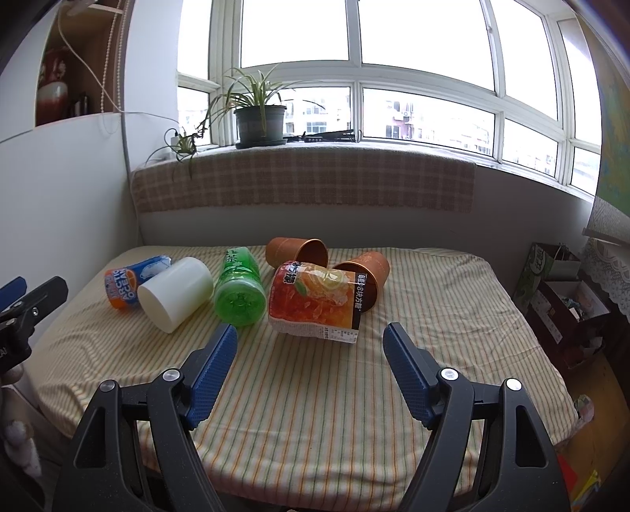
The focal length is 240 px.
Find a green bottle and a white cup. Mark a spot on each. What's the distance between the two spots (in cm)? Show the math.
Green bottle: pixel (239, 292), depth ≈ 27.0 cm
White cup: pixel (171, 295), depth ≈ 25.7 cm
Difference in the image plane ≈ 8.6 cm
Depth difference = 27.0 - 25.7 = 1.3 cm
Total distance = √(difference in the image plane² + depth difference²) = √(8.6² + 1.3²) = 8.7 cm
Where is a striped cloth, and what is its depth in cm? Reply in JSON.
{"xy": [309, 423], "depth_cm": 18.1}
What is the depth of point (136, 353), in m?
0.24
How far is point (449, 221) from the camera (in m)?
0.52
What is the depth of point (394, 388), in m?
0.21
